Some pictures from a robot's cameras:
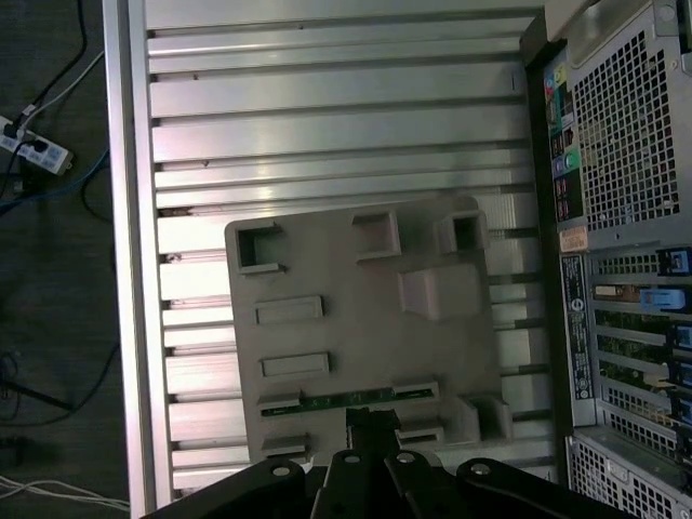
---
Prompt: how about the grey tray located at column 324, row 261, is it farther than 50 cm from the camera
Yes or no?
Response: no

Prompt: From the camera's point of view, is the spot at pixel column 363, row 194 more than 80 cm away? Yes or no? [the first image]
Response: no

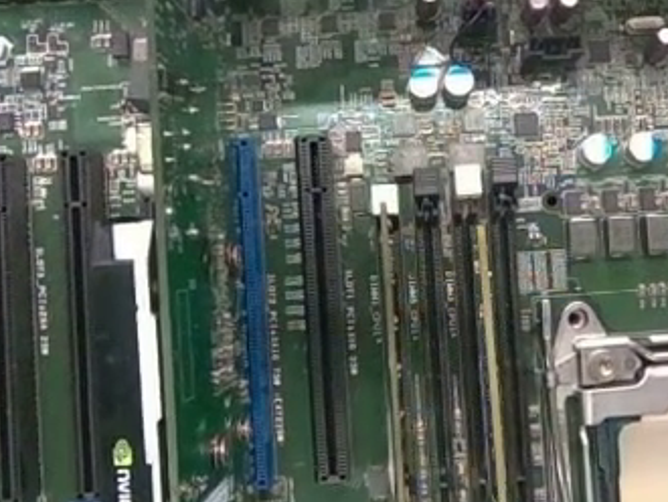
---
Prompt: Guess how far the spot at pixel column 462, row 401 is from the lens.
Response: roughly 21.2 cm

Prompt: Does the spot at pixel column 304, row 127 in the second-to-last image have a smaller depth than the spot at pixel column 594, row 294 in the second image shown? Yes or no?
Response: no

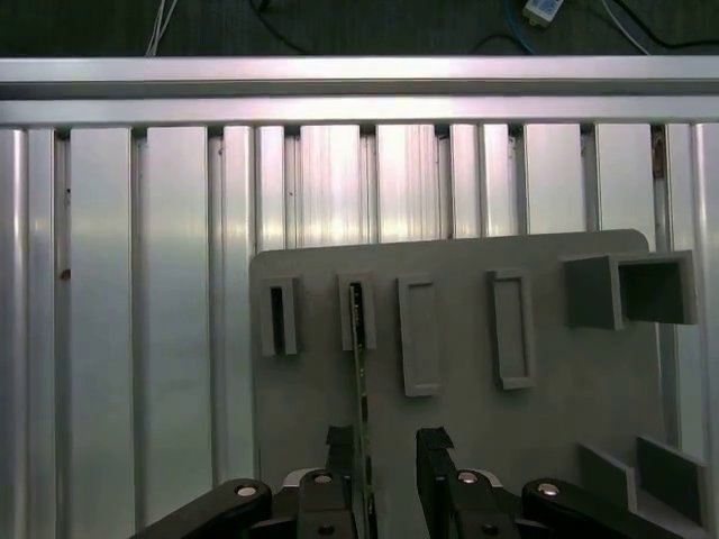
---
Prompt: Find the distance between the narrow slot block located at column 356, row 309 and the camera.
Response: roughly 20.4 cm

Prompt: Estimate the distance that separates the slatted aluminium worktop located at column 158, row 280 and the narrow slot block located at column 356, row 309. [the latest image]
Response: roughly 10.6 cm

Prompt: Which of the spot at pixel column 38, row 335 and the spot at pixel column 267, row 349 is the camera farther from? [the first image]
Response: the spot at pixel column 38, row 335

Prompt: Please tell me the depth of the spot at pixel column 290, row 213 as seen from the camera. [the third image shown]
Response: roughly 23.5 cm

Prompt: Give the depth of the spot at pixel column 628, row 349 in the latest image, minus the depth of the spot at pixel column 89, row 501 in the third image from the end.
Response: -92.8 cm

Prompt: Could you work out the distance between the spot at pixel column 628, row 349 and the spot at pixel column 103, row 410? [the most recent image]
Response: roughly 27.2 cm

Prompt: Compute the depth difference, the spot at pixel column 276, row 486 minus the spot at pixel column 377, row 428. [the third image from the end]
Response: roughly -4.3 cm

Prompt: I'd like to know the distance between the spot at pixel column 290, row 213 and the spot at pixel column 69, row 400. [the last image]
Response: roughly 14.9 cm

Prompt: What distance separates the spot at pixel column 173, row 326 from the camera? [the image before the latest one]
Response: roughly 15.2 cm

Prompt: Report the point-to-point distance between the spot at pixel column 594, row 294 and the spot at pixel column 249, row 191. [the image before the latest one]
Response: roughly 9.6 cm

